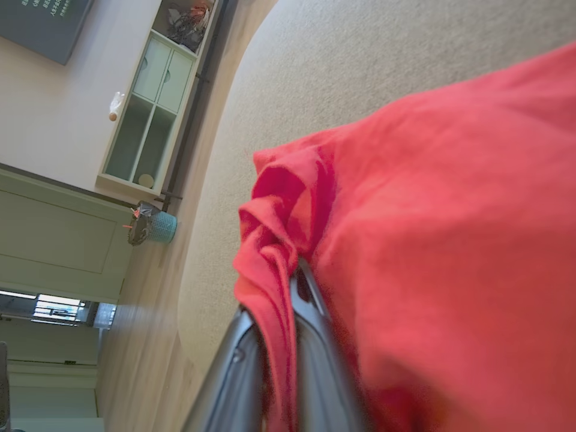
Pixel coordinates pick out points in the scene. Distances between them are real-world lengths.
Distance (the spot at pixel <19, 211>, the spot at pixel <76, 79>): 107 cm
d(the spot at pixel <42, 61>, the spot at pixel <239, 47>): 135 cm
extra depth of the spot at pixel <76, 79> over the spot at pixel <211, 218>: 170 cm
